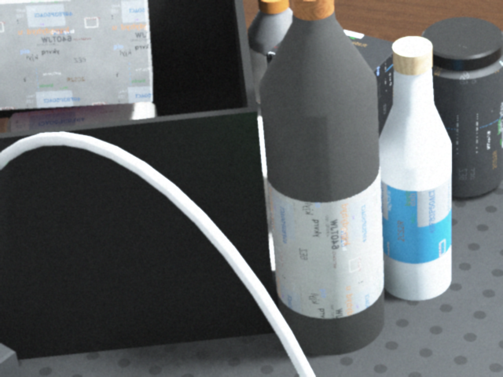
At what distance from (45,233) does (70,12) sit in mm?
218

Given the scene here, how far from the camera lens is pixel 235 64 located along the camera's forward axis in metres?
1.50

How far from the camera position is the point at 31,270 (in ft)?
3.73

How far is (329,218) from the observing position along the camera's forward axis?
3.553 feet

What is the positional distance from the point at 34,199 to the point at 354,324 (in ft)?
0.90

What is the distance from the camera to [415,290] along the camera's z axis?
3.956 ft

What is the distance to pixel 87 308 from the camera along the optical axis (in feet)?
3.82

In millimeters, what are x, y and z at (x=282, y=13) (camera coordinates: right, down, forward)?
(30, -171, 1400)

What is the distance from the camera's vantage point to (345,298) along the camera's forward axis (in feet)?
3.71

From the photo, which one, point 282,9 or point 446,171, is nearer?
point 446,171

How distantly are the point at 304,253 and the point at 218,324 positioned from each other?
0.12 metres

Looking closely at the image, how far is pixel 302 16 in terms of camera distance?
101.7cm

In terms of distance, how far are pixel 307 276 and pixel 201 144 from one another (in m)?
0.14

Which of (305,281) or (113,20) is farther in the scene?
(113,20)

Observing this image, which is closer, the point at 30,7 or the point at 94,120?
the point at 30,7

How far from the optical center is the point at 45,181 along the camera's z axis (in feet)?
3.57

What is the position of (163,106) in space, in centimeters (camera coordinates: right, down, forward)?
(-9.1, -8.6, 148.9)
